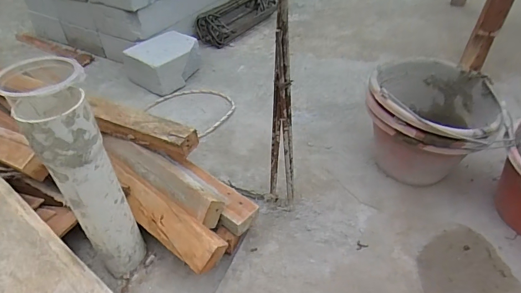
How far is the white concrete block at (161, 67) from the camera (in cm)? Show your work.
Endpoints: (123, 62), (200, 62)
Actual span ≈ 24.2 cm
Span in the image = 200 - 123 = 77 px
Focal length ≈ 350 px
Distance = focal length * actual span / span in the image = 350 * 24.2 / 77 = 110.0 cm
